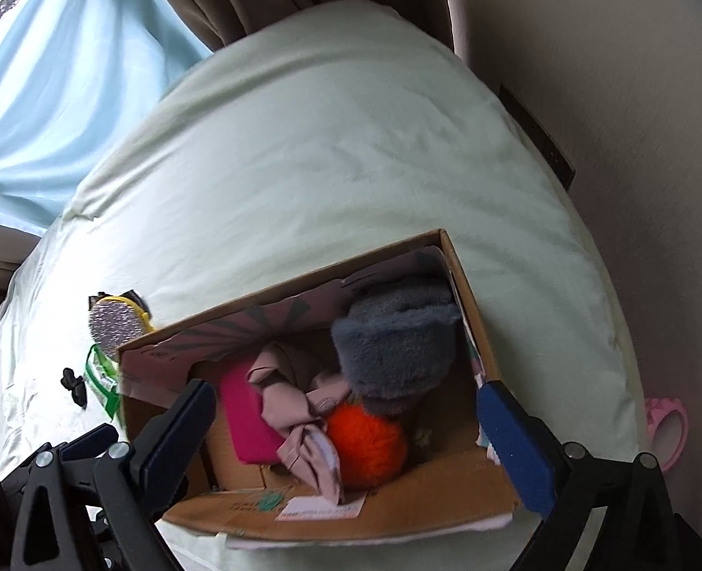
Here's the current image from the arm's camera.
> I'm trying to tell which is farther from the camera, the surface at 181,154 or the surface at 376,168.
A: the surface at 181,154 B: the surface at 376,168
A
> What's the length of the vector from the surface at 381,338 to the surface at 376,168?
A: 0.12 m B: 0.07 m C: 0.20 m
C
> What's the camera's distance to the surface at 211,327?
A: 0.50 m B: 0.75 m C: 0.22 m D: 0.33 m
C
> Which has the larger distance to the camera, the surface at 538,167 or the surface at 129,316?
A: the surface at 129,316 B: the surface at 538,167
A
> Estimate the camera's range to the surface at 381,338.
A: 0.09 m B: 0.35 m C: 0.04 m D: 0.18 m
D
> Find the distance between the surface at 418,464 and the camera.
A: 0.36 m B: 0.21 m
B
